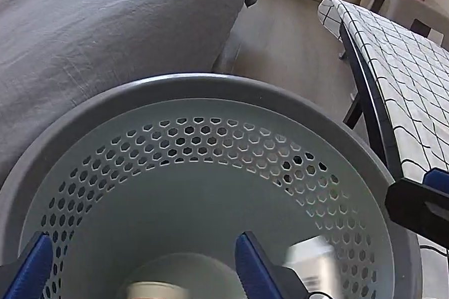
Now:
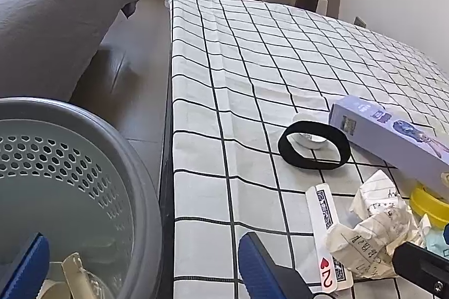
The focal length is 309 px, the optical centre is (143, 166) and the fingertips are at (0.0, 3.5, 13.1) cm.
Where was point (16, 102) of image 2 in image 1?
[241, 82]
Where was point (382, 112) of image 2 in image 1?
out of view
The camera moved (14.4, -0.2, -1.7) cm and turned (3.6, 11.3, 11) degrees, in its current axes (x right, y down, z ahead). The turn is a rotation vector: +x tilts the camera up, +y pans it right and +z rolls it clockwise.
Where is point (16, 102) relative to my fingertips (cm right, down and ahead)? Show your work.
Same point in image 1: (241, 82)
Lens distortion: too large to triangulate
Depth ≈ 25.7 cm
Right of the camera ≈ -11.4 cm
Down from the camera ≈ -5.7 cm
Offset = (right, down, depth) − fingertips = (-11.4, -5.7, 25.7) − (0.0, 3.5, 13.1) = (-11.4, -9.2, 12.6) cm
Between the fingers? no
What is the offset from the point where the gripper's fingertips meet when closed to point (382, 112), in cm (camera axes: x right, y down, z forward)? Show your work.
Same point in image 1: out of view, so can't triangulate
Depth ≈ 23.2 cm
Right of the camera ≈ 23.4 cm
Down from the camera ≈ -5.2 cm
Offset = (right, down, depth) − fingertips = (23.4, -5.2, 23.2) − (0.0, 3.5, 13.1) = (23.4, -8.7, 10.1) cm
Between the fingers? no
